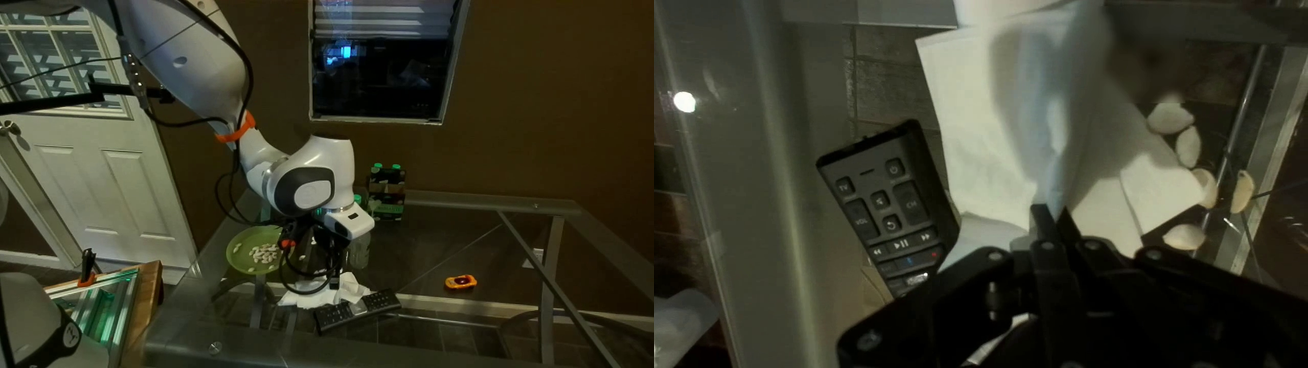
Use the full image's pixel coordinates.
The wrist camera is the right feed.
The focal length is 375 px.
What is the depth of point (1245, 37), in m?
0.171
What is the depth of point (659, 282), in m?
1.300
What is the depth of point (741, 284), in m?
0.256
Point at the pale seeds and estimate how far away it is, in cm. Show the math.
Location: (1189, 147)
Opposite edges: (1188, 127), (1188, 168)
Size in the image = 168 - 127 = 41 px
True size: about 2.1 cm
Distance from the camera = focal length * true size / size in the image = 375 * 2.1 / 41 = 19.2 cm
